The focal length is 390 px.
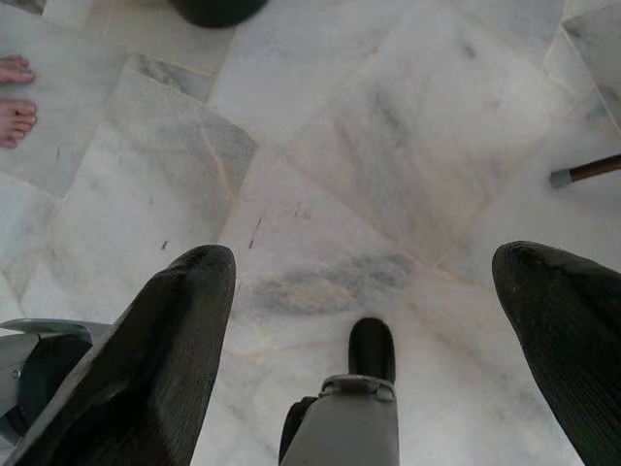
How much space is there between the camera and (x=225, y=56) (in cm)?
73.2

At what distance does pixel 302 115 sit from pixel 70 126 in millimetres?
478

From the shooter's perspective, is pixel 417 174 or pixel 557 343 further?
pixel 417 174

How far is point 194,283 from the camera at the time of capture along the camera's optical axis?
7.4 centimetres

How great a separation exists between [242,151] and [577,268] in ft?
2.199

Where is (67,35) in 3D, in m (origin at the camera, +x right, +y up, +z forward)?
(-0.509, 0.415, 0.827)

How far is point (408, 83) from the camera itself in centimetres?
66.9

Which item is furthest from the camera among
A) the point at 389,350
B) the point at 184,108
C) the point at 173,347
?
the point at 184,108

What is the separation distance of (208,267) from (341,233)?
22.86 inches

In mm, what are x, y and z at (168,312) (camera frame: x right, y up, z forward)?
(-23, -13, 64)

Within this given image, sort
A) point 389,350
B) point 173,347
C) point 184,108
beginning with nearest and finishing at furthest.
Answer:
point 173,347, point 389,350, point 184,108

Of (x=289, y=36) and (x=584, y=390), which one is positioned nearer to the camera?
(x=584, y=390)

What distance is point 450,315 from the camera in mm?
617

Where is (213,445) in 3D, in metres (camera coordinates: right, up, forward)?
(-0.159, -0.358, 0.659)

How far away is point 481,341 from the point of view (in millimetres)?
607

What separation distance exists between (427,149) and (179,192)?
0.444m

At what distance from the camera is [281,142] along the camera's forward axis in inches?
27.25

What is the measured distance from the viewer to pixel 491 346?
1.983ft

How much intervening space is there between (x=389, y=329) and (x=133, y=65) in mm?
698

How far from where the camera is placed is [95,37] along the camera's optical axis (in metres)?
0.811

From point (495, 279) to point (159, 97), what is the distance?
0.779 metres

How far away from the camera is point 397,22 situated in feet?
2.232

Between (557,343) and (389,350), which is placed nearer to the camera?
(557,343)
